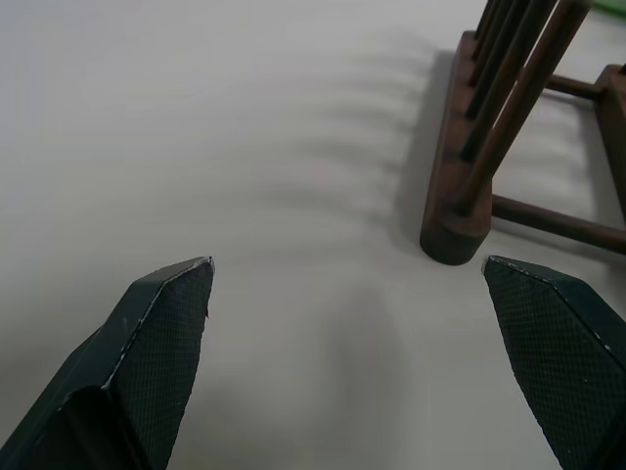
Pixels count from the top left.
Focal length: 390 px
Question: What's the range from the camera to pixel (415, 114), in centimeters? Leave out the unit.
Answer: 24.0

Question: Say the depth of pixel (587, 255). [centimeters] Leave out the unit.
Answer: 17.2

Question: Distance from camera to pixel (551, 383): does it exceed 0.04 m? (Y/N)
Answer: Y

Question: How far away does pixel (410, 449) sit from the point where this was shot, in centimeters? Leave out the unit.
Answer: 10.9

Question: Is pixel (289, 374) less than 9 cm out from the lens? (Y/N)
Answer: N

